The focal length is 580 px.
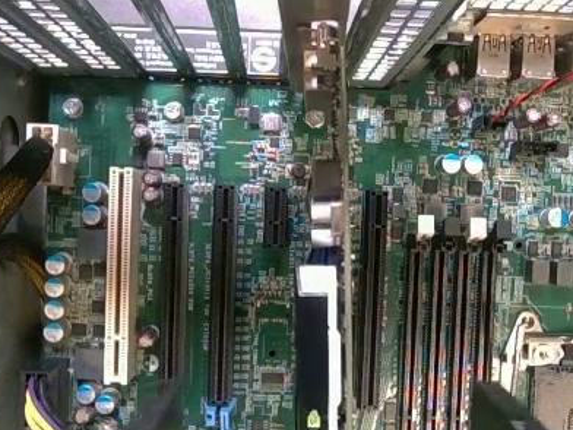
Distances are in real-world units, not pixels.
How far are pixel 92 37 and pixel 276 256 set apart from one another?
0.109 meters

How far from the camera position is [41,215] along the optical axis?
23.9cm

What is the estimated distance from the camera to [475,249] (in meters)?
0.240

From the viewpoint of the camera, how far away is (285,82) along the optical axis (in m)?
0.241

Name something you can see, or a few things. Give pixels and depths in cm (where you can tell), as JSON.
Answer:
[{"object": "big green motherboard", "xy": [545, 247], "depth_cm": 24.2}, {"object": "thin dark-faced gpu", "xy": [315, 394]}]

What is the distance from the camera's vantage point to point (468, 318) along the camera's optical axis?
240 mm

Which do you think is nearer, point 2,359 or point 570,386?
point 2,359

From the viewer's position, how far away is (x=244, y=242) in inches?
9.44

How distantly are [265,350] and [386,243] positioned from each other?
2.65 inches

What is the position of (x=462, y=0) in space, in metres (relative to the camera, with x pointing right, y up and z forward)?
(0.045, 0.055, 0.149)

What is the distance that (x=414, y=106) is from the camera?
0.796 ft

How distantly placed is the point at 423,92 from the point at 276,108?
0.061 m

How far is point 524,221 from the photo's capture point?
0.243m

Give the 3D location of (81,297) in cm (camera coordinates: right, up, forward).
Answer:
(-8.5, -3.4, 23.6)

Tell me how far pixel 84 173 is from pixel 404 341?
151mm

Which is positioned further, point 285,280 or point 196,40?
point 285,280

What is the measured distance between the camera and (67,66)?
224 millimetres

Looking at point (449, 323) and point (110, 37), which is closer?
point (110, 37)
